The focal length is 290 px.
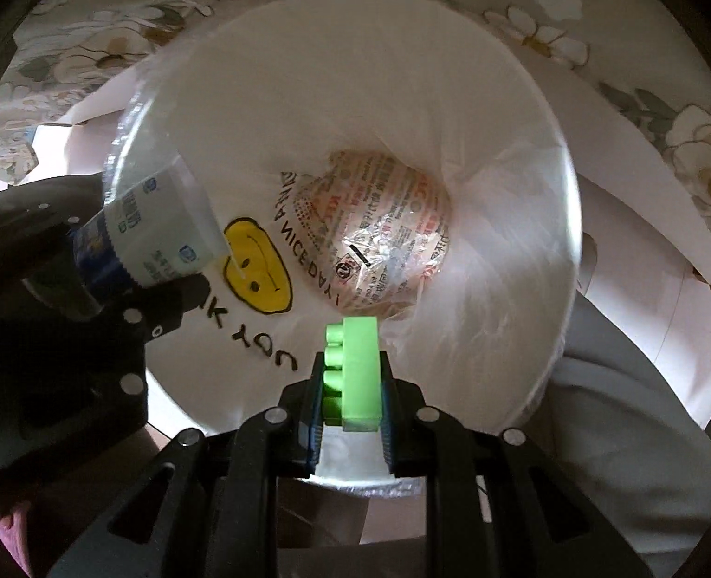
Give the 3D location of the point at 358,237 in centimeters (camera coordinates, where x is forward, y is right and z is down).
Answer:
(36.8, 0.4, -6.7)

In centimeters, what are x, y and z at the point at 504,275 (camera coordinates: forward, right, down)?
(14.7, 8.5, -0.8)

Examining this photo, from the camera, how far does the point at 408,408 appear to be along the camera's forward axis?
0.08 m

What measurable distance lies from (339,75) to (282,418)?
0.592ft

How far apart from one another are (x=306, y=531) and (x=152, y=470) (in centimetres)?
22.9

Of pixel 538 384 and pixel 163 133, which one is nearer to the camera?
pixel 538 384

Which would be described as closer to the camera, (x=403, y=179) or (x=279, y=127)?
(x=279, y=127)

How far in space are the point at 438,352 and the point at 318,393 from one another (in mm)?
127

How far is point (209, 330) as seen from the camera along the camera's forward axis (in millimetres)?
194

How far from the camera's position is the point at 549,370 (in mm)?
87

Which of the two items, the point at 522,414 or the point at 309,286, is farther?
the point at 309,286

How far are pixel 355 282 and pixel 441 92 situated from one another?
0.28m

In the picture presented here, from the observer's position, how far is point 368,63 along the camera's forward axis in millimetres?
122

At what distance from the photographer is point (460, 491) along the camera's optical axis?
4.7 centimetres

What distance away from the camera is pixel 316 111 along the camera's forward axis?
0.19m

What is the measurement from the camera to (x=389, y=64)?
11.8cm

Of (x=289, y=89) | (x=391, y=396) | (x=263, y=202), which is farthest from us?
(x=263, y=202)

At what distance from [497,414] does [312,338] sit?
19.3 centimetres

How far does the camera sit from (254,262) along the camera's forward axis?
26.3cm

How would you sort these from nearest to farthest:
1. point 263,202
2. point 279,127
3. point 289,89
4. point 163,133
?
point 163,133 < point 289,89 < point 279,127 < point 263,202

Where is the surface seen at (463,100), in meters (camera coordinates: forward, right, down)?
(0.115, 0.056, -0.097)

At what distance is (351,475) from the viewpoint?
0.13 m

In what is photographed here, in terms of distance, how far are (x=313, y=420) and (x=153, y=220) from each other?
0.285 feet
